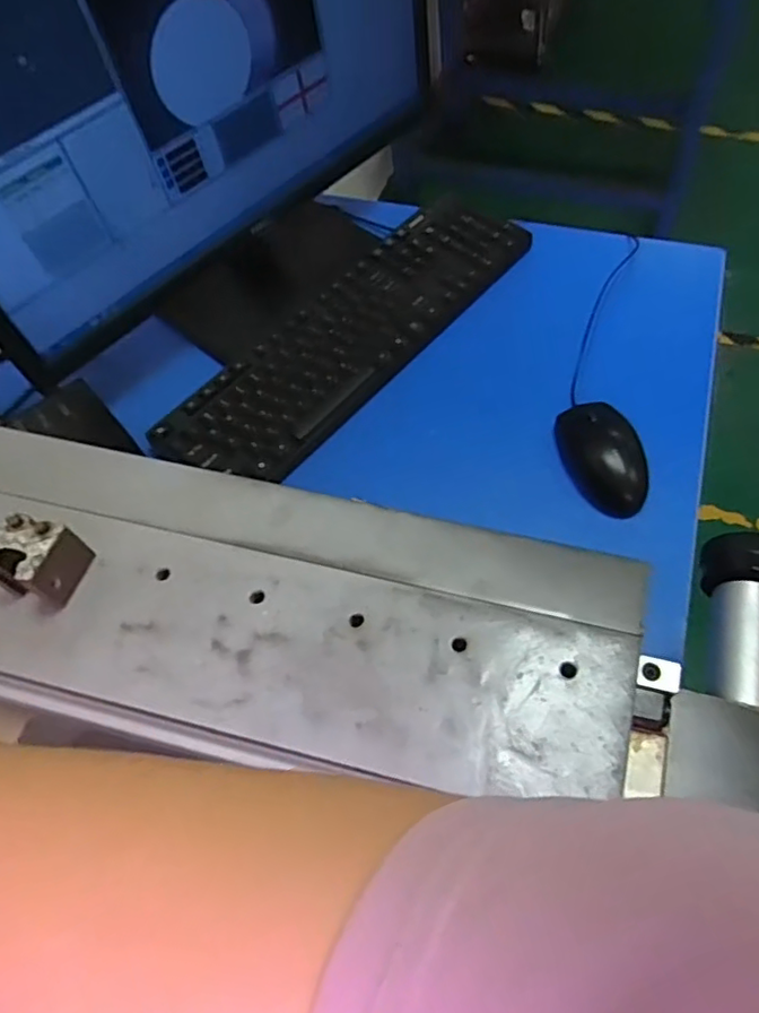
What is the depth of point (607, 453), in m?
0.59
